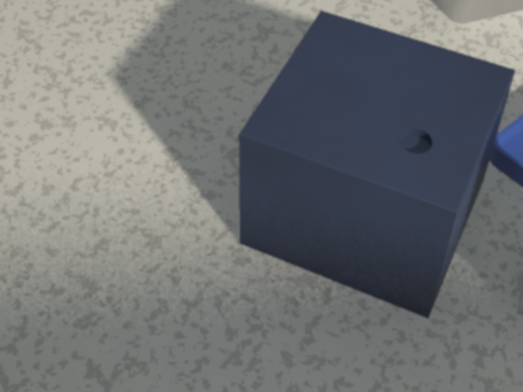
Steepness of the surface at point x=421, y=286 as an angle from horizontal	90 degrees
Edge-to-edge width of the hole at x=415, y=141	11 mm
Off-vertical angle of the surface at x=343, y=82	90 degrees
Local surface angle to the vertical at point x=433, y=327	90 degrees
